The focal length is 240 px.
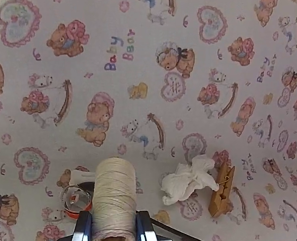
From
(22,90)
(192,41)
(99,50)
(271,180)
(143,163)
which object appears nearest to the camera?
(22,90)

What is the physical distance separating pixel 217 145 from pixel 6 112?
22.4 cm

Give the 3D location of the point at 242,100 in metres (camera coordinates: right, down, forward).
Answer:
(0.108, -0.025, 0.254)

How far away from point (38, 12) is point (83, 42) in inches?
1.79

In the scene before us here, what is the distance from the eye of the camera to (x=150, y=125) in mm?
230

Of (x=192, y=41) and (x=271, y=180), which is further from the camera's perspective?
(x=271, y=180)

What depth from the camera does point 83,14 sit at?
164 mm

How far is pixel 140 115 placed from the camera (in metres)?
0.22

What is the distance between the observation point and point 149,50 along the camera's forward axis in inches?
8.01

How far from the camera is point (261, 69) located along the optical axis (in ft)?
0.80

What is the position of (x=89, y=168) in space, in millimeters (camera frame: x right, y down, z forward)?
(-54, 45, 210)

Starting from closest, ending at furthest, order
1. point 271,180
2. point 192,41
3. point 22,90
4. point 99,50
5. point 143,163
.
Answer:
point 22,90, point 99,50, point 192,41, point 143,163, point 271,180

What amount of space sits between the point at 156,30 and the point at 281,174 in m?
0.27

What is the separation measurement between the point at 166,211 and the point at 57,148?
0.378 ft

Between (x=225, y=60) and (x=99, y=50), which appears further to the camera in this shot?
(x=225, y=60)

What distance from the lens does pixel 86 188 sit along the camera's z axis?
0.568 ft

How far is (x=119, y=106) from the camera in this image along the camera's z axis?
0.21 m

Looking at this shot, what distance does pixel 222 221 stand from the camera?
20.7 centimetres

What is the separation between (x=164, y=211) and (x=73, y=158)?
0.315ft

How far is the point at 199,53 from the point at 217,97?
0.177ft

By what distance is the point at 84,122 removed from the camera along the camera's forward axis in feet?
0.67

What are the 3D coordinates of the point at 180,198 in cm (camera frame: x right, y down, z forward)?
(3.1, 7.0, 20.6)

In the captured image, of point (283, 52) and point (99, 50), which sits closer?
point (99, 50)
